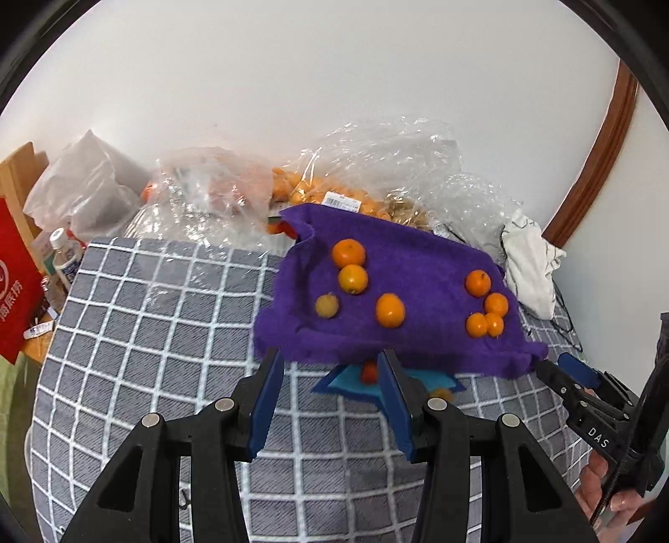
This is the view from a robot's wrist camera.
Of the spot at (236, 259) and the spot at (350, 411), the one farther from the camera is the spot at (236, 259).
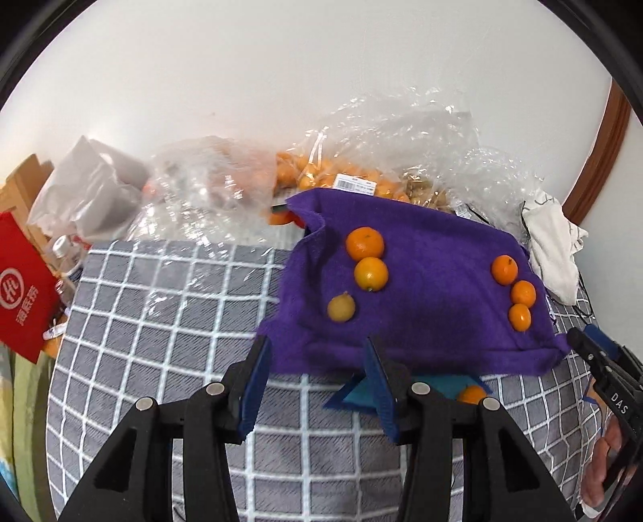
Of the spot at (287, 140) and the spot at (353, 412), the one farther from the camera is the spot at (287, 140).
